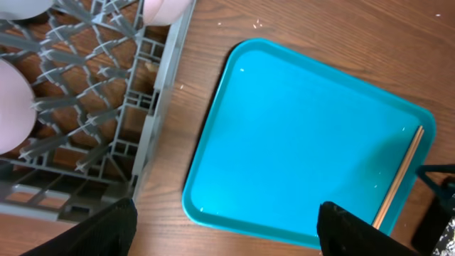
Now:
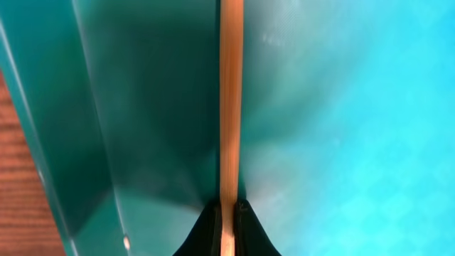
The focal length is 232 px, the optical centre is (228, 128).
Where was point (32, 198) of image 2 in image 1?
[189, 114]
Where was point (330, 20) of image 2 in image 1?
[271, 99]
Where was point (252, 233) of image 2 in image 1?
on the gripper
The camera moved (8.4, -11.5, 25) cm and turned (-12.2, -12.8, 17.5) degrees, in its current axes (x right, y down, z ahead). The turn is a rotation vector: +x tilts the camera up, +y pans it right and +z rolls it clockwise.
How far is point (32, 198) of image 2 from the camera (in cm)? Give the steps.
In image 1: (189, 114)
Lens distortion: small
Without the rotation = (189, 114) rotated by (12.2, 12.8, -17.5) degrees = (230, 69)
Parallax in x = 230 - 32 = 198 px
Pixels from centre = 230 - 228 = 2 px
Depth = (focal length * move right - pixels from centre * move ahead) / parallax = (232 * 8.4 - 2 * 25) / 198 = (1948.8 - 50) / 198 = 1898.8 / 198 = 9.6 cm
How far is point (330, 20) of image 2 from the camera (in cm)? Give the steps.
In image 1: (271, 99)
Lens distortion: small
Without the rotation = (271, 99) rotated by (12.2, 12.8, -17.5) degrees = (311, 21)
Parallax in x = 311 - 330 = -19 px
Pixels from centre = 311 - 228 = 83 px
Depth = (focal length * move right - pixels from centre * move ahead) / parallax = (232 * 8.4 - 83 * 25) / (-19) = (1948.8 - 2075) / (-19) = -126.2 / (-19) = 6.6 cm
